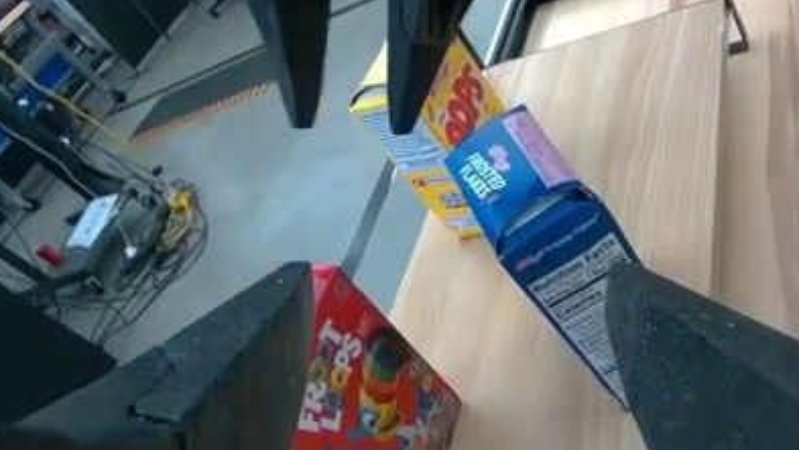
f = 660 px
Taken left-right from the claw, the blue box at (551, 231) is located 4.1 centimeters right.
In the gripper's forward direction, the gap from the tips to the blue box at (551, 231) measures 11.0 centimeters.
The gripper's vertical error to the red box at (381, 404), expressed in its own frame, is 14.0 centimeters down.
Centering the tool tip on the red box at (381, 404) calls for a sideways translation of 2.0 centimeters left.
Projected onto the approach axis, the distance from the fingertips to the red box at (381, 404) comes to 14.4 centimeters.
The distance separating the yellow box at (462, 104) from the fingertips is 28.8 centimeters.
